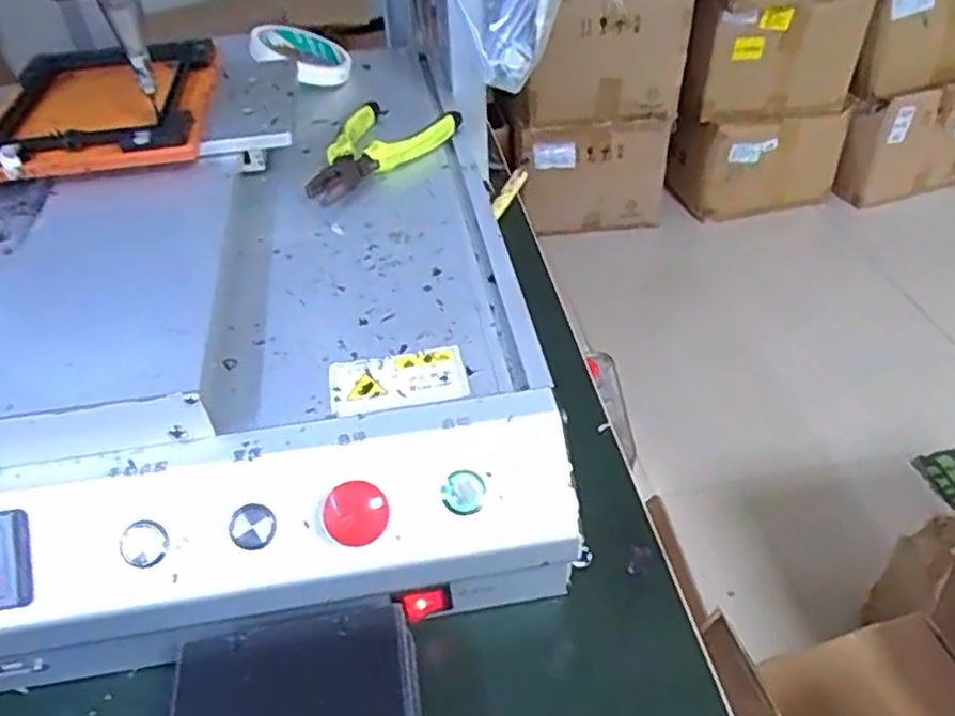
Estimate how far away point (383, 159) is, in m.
0.559
